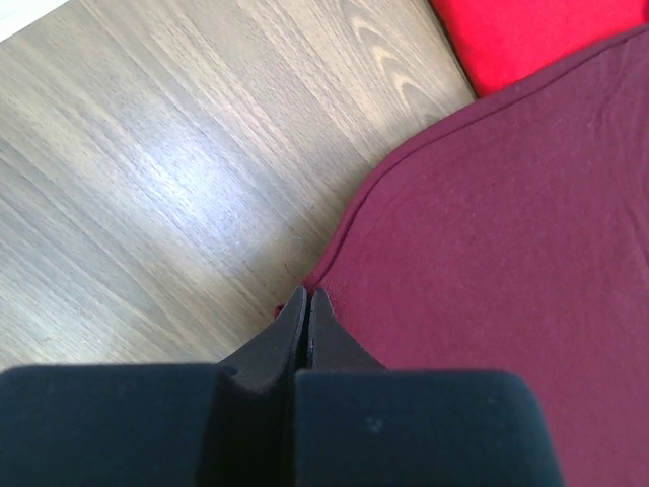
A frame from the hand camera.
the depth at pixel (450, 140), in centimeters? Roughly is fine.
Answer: Approximately 27 cm.
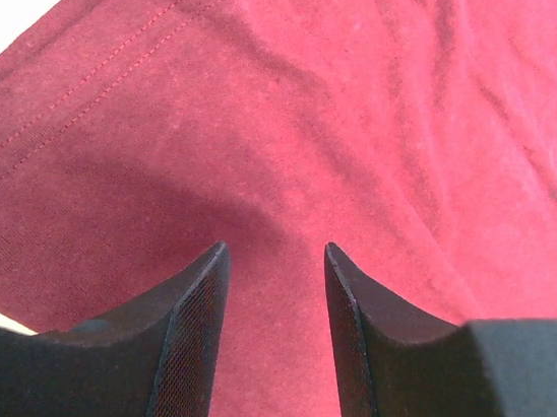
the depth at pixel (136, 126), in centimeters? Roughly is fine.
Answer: Approximately 14 cm.
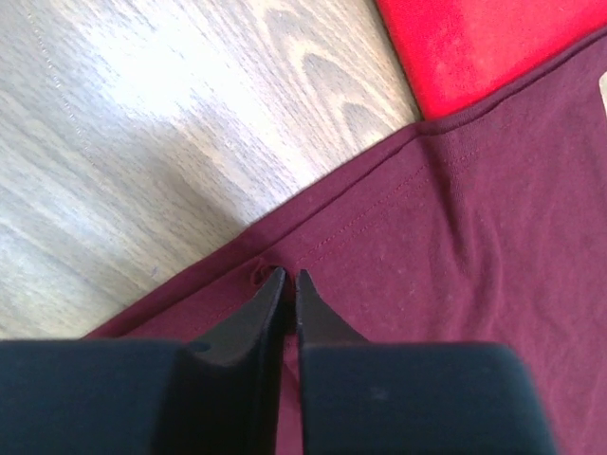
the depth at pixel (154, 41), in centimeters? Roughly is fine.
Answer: Approximately 13 cm.
